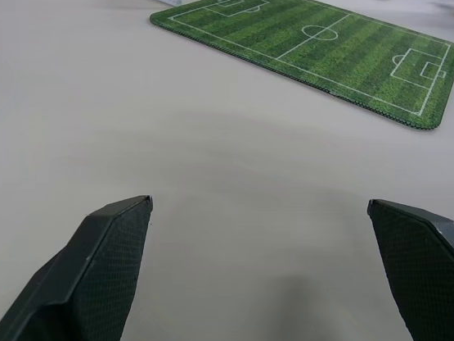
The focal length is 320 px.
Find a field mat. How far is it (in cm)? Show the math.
Pixel: (319, 50)
Edges: (183, 5), (450, 90)
Apparent size = sqrt((450 - 183)^2 + (90 - 5)^2) = 280 px
Real size ≈ 23.5 cm
Distance from the camera = focal length * real size / apparent size = 320 * 23.5 / 280 = 26.9 cm
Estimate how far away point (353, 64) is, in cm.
24.8
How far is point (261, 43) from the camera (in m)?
0.252
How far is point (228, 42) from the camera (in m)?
0.247
